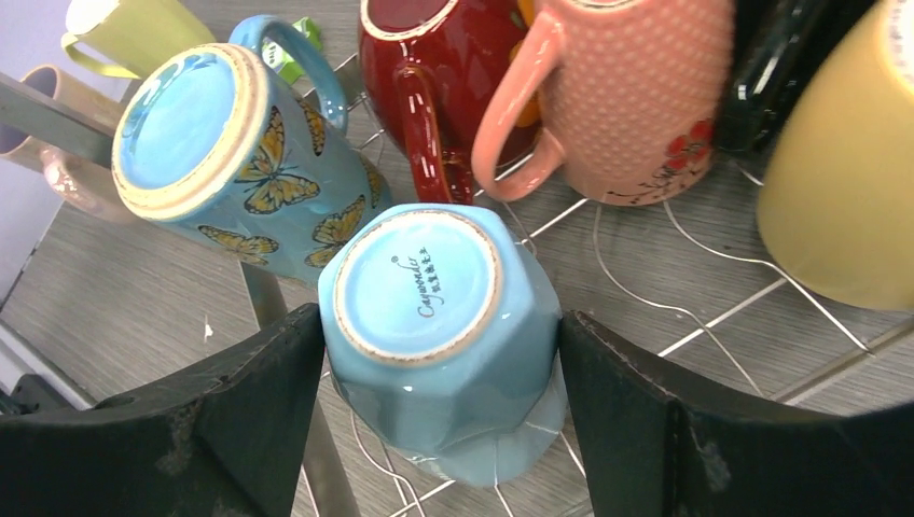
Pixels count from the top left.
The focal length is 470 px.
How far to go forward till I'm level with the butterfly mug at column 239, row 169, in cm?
6.0 centimetres
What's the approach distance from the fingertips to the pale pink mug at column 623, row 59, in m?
0.065 metres
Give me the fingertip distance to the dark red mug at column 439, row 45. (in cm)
12.5 centimetres
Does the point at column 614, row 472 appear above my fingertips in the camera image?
no
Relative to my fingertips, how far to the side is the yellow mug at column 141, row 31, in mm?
left: 262 millimetres
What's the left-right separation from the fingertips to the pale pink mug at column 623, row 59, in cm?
right: 5.9 centimetres
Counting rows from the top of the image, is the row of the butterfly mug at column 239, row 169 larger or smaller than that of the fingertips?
smaller
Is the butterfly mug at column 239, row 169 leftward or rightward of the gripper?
left
